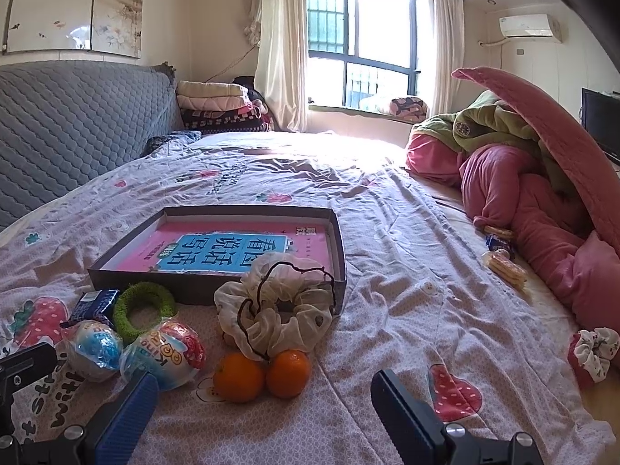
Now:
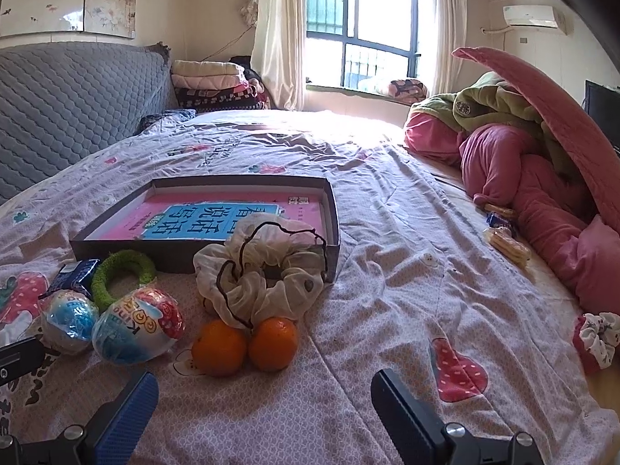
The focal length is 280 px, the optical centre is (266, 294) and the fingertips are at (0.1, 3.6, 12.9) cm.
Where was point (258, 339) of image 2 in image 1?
[274, 370]
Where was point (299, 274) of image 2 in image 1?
[310, 310]
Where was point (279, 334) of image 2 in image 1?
[293, 365]
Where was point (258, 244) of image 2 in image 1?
[273, 282]
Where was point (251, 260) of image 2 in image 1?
[267, 298]
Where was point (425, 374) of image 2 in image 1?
[424, 398]
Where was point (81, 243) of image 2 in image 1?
[99, 272]
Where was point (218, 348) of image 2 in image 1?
[238, 378]
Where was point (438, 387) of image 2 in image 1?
[435, 408]
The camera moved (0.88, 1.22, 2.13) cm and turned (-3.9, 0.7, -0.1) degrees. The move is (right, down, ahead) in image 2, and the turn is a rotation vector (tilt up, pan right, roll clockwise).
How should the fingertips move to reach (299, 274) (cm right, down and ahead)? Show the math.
Match in image 1: (310, 310)
Lens distortion: small
Corrected for the turn = (310, 310) rotated by (3.9, -0.7, 0.1) degrees = (306, 291)
Shift in y = 291 - 274 = 17 px
Pixels from centre = 291 - 294 = -3 px
Depth = (focal length * move down - pixels from centre * move ahead) / shift = (280 * 1.22 - (-3) * 2.13) / 17 = (341.6 - (-6.39)) / 17 = 347.99 / 17 = 20.5 cm
Right of the camera = (x - centre x) * depth / focal length = (299 - 266) * 20.5 / 280 = 2.4 cm
Down from the camera = (y - centre y) * depth / focal length = (274 - 294) * 20.5 / 280 = -1.5 cm
Offset = (right, down, depth) - fingertips = (2.4, -1.5, 20.5) - (0.1, 3.6, 12.9) = (2.3, -5.1, 7.6) cm
Would the fingertips close on that exact spot? no
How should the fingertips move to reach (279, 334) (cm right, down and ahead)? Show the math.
Match in image 1: (293, 365)
Lens distortion: too large to triangulate
Depth: about 17.9 cm
Right of the camera = (x - centre x) * depth / focal length = (279 - 266) * 17.9 / 280 = 0.8 cm
Down from the camera = (y - centre y) * depth / focal length = (334 - 294) * 17.9 / 280 = 2.6 cm
Offset = (right, down, depth) - fingertips = (0.8, 2.6, 17.9) - (0.1, 3.6, 12.9) = (0.7, -1.0, 5.0) cm
Would the fingertips close on that exact spot? no
